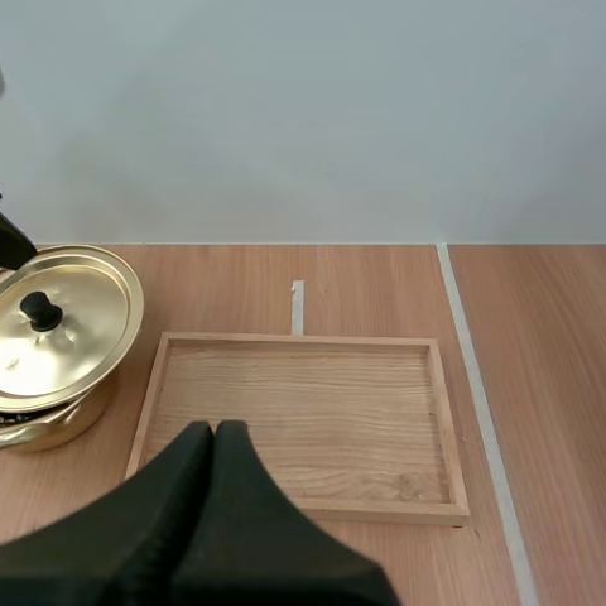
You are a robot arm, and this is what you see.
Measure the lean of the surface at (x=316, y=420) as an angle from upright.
Roughly 90 deg.
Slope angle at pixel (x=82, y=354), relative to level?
Roughly 4 deg.
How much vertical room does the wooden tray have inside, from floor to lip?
Roughly 1.6 cm.
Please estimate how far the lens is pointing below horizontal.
Roughly 50 deg.
